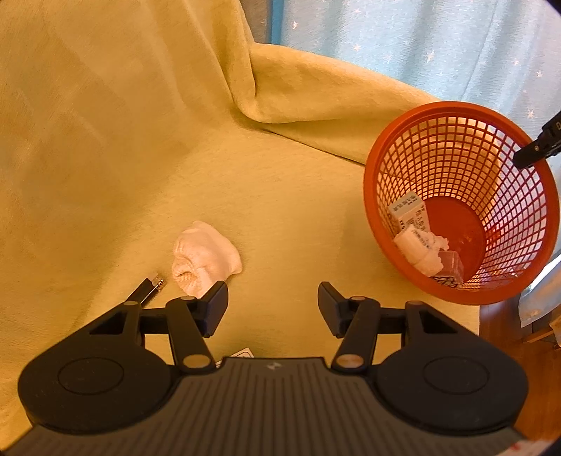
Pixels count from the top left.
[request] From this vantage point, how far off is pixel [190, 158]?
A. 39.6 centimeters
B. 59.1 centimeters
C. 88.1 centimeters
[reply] A. 39.6 centimeters
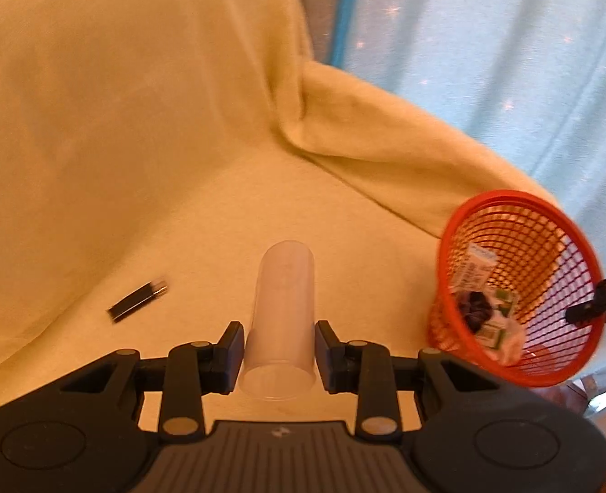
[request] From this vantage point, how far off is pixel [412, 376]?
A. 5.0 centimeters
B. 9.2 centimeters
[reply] B. 9.2 centimeters
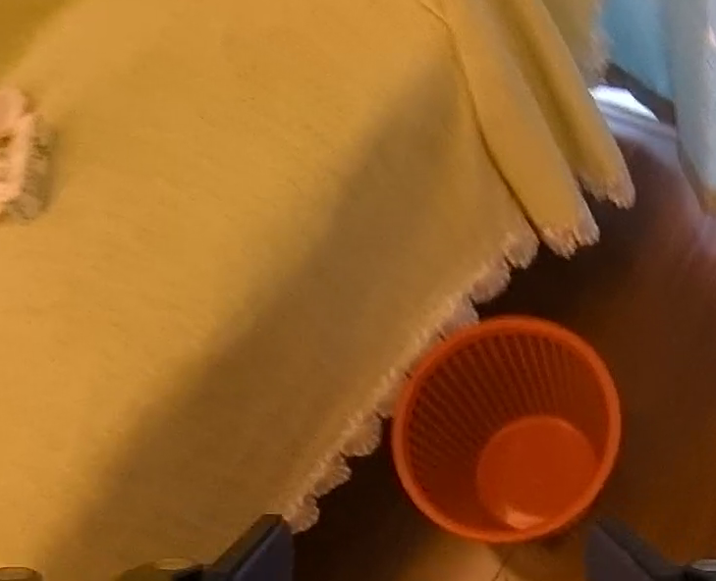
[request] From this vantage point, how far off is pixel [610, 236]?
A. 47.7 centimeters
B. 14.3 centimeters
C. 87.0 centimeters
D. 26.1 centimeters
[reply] C. 87.0 centimeters
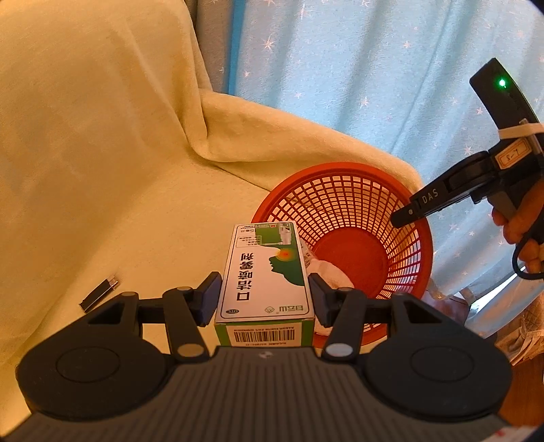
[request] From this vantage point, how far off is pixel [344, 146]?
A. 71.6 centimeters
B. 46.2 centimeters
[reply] B. 46.2 centimeters
